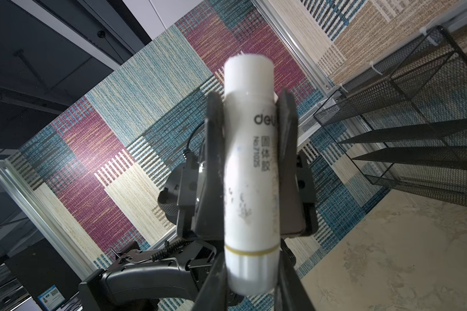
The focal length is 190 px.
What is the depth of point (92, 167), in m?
0.658
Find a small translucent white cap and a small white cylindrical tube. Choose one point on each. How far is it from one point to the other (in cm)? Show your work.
Small translucent white cap: at (248, 70), depth ~ 7.9 cm
Small white cylindrical tube: at (250, 177), depth ~ 7.6 cm
Difference across the image ~ 4.1 cm
Depth difference = 7.9 - 7.6 = 0.3 cm
Total distance = sqrt(difference across the image**2 + depth difference**2) = sqrt(4.1**2 + 0.3**2) = 4.1 cm
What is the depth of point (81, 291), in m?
0.272
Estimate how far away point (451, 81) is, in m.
0.391
